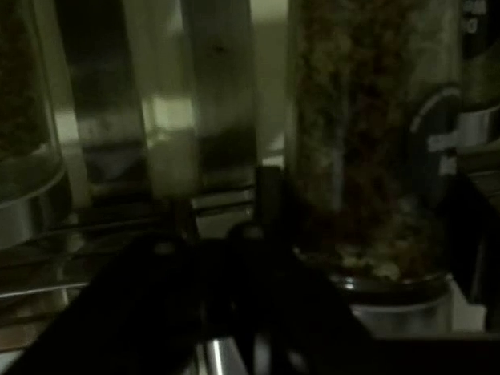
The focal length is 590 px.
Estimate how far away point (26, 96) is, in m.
0.163
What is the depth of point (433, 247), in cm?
14.5
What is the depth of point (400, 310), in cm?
14.1
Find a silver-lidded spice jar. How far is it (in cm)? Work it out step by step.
Position in the image: (375, 55)
Edges: (287, 124), (455, 128)
Apparent span = √((455 - 287)² + (128 - 124)²) = 168 px
Real span ≈ 4.1 cm
Distance from the camera = focal length × real span / apparent span = 590 × 4.1 / 168 = 14.4 cm
